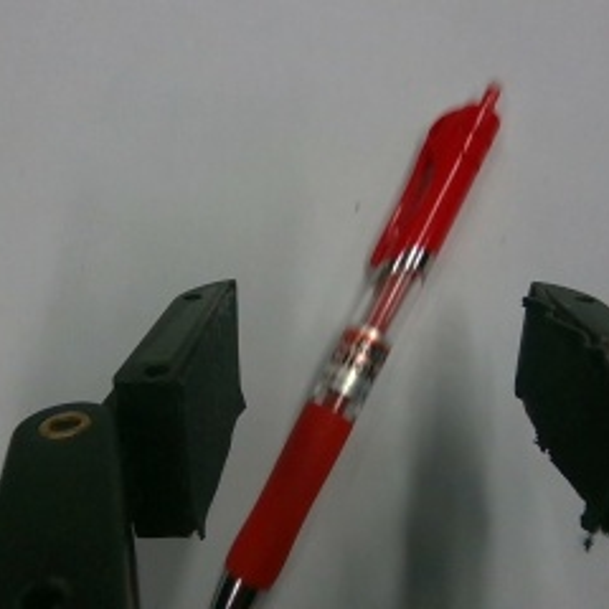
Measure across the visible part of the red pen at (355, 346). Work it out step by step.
Physical size: about 1.2 cm
Edges: (337, 338), (385, 361)
Apparent size = sqrt((385 - 337)^2 + (361 - 338)^2) = 53 px
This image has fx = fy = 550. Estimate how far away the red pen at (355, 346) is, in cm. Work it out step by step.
Depth = focal length * physical size / apparent size = 550 * 1.2 / 53 = 12.5 cm
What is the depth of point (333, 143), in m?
0.15
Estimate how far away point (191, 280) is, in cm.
13.9
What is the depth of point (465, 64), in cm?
15.6
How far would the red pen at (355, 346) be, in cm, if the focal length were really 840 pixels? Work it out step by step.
Depth = focal length * physical size / apparent size = 840 * 1.2 / 53 = 19.0 cm
